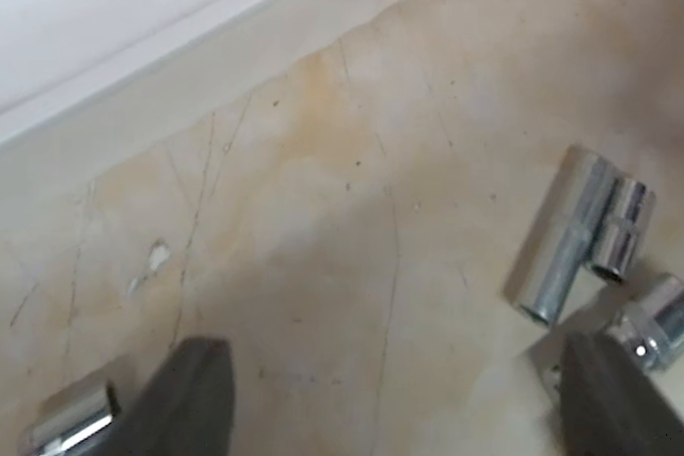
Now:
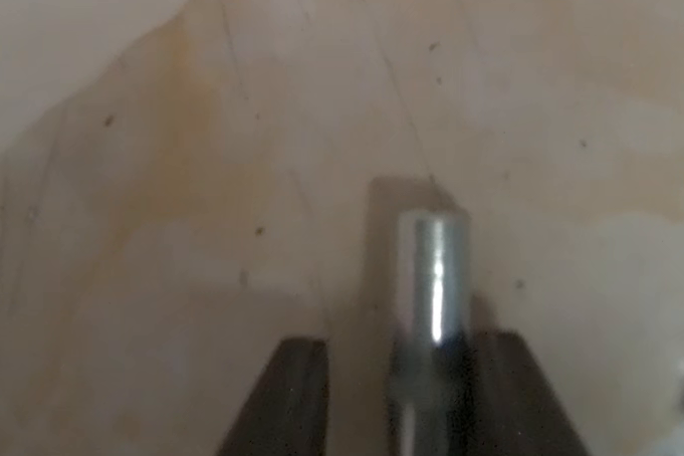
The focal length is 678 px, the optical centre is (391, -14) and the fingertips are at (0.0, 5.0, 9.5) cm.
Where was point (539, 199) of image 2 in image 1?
[503, 156]
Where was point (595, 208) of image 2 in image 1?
[529, 161]
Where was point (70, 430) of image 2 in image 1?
[241, 263]
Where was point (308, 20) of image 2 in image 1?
[388, 63]
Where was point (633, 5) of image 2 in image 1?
[549, 71]
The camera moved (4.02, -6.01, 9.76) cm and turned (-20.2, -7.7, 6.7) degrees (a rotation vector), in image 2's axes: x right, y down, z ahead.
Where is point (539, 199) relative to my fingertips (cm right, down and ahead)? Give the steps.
Same point in image 1: (503, 156)
Lens distortion: small
Corrected for the turn = (503, 156) rotated by (20.2, 7.7, -6.7) degrees = (602, -105)
Disparity in y = -105 - 199 = -304 px
Pixels from centre = -105 - (-14) = -91 px
Depth = (focal length * move down - pixels from centre * move ahead) / disparity = (678 * (-6.01) - (-91) * 9.76) / (-304) = (-4074.78 - (-888.16)) / (-304) = -3186.62 / (-304) = 10.5 cm
Right of the camera: about 2.3 cm
Down from the camera: about 3.1 cm
Offset = (right, down, depth) - fingertips = (2.3, 3.1, 10.5) - (0.0, 5.0, 9.5) = (2.3, -1.9, 1.0) cm
Between the fingers? no
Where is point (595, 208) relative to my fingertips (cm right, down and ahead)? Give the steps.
Same point in image 1: (529, 161)
Lens distortion: small
Corrected for the turn = (529, 161) rotated by (20.2, 7.7, -6.7) degrees = (629, -103)
Disparity in y = -103 - 208 = -311 px
Pixels from centre = -103 - (-14) = -89 px
Depth = (focal length * move down - pixels from centre * move ahead) / disparity = (678 * (-6.01) - (-89) * 9.76) / (-311) = (-4074.78 - (-868.64)) / (-311) = -3206.14 / (-311) = 10.3 cm
Right of the camera: about 3.1 cm
Down from the camera: about 3.2 cm
Offset = (right, down, depth) - fingertips = (3.1, 3.2, 10.3) - (0.0, 5.0, 9.5) = (3.1, -1.8, 0.8) cm
Between the fingers? no
